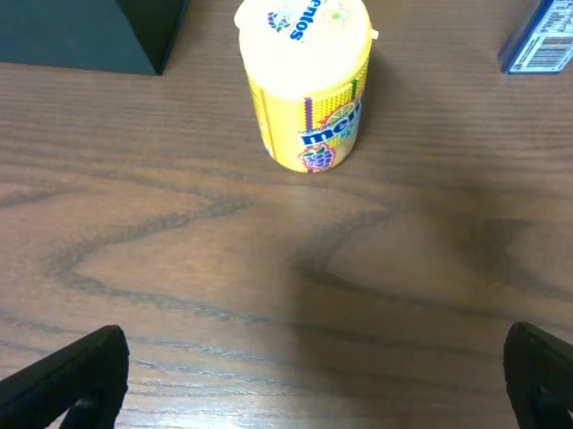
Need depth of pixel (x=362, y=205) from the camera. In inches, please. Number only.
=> 8.7
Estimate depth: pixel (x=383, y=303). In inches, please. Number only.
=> 7.8
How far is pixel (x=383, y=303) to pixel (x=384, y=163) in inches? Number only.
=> 3.3
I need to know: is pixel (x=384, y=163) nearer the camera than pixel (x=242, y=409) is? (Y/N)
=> N.
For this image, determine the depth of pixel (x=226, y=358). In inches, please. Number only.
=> 7.7
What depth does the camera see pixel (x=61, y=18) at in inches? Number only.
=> 9.0
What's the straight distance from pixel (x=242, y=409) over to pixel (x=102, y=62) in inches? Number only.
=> 9.1
